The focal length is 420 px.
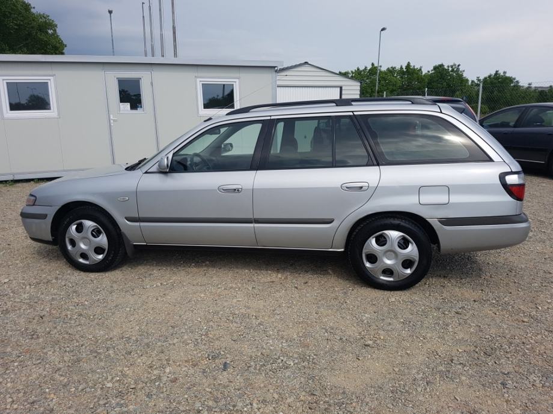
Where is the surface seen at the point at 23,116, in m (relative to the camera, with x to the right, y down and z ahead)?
(-5.61, -2.00, 9.39)

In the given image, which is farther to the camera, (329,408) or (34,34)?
(34,34)

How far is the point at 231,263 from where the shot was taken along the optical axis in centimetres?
458

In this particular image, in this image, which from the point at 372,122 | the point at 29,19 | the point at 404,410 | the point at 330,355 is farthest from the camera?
the point at 29,19

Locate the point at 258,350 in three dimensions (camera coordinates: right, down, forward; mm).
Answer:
(-124, 1003, 2967)

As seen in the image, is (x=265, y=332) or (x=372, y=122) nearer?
(x=265, y=332)

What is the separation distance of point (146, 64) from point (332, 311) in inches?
332

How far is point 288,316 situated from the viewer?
11.3ft

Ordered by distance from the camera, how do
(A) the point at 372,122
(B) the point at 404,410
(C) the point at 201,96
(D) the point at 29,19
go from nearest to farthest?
(B) the point at 404,410 < (A) the point at 372,122 < (C) the point at 201,96 < (D) the point at 29,19

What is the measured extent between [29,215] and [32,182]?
6395 mm

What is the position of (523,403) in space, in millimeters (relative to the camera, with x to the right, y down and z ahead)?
(1392, 1108, 2387)

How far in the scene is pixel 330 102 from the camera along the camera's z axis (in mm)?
4141

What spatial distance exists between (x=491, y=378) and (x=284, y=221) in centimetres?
200

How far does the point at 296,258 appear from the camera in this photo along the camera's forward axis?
4.69 meters

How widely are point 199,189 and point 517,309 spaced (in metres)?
2.92

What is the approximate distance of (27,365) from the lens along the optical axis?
283 centimetres

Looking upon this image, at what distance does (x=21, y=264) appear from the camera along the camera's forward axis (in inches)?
185

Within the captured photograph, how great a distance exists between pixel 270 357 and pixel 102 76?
8.87 metres

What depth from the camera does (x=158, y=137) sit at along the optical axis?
10.3 m

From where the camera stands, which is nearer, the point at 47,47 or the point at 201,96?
the point at 201,96

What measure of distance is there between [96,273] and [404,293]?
3.05m

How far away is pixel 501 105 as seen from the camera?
53.0ft

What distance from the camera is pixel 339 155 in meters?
3.81
